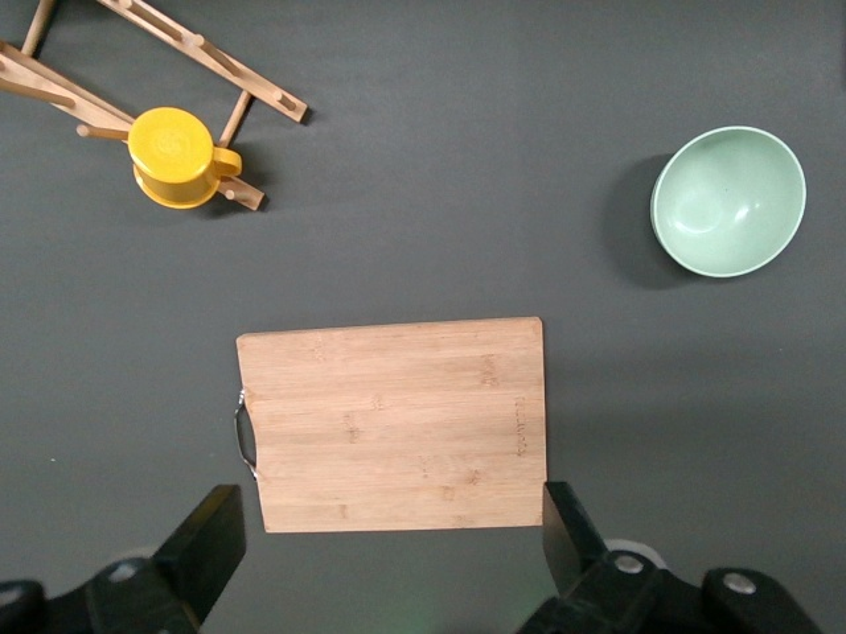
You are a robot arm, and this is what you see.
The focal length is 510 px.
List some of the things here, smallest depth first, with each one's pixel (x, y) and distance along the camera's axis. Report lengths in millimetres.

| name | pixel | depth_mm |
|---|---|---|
| yellow mug | [177, 163] | 436 |
| wooden mug rack | [20, 73] | 459 |
| mint green bowl | [730, 200] | 505 |
| wooden cutting board | [436, 424] | 563 |

